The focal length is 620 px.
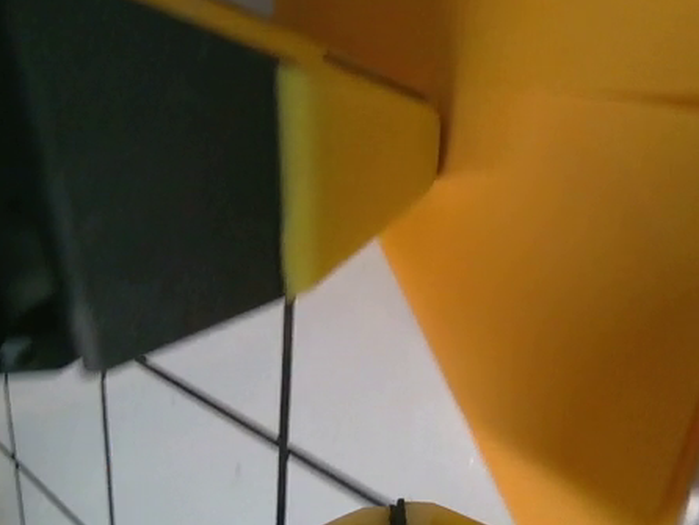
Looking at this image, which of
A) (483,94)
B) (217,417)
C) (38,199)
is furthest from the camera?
(217,417)

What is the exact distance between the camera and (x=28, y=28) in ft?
0.25

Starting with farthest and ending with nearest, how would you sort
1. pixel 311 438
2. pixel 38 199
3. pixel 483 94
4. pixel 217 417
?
pixel 217 417, pixel 311 438, pixel 483 94, pixel 38 199

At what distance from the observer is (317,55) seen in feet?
0.35

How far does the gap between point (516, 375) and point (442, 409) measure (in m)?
0.02

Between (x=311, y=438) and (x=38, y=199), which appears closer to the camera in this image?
(x=38, y=199)

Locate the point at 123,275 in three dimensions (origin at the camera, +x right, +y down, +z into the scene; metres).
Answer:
(-0.033, 0.002, 0.091)

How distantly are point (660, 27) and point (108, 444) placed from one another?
0.756 feet

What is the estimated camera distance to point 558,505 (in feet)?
0.36

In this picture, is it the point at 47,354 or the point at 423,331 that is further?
the point at 423,331

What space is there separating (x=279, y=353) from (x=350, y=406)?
26 mm

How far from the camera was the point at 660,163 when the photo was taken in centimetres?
9.0

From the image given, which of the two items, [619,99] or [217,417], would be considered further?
[217,417]

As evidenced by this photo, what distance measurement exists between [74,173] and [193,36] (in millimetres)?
24

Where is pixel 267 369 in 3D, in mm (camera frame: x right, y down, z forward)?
(-22, 28, 165)

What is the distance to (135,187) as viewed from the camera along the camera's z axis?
0.284 ft

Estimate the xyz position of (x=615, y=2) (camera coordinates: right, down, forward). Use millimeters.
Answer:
(39, -38, 92)

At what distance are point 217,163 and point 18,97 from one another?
0.03 meters

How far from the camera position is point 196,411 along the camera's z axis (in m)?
0.19

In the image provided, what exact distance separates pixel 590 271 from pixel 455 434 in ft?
0.15

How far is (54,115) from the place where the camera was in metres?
0.08

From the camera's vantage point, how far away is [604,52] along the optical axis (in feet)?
0.31

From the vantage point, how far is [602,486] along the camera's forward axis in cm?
10.3
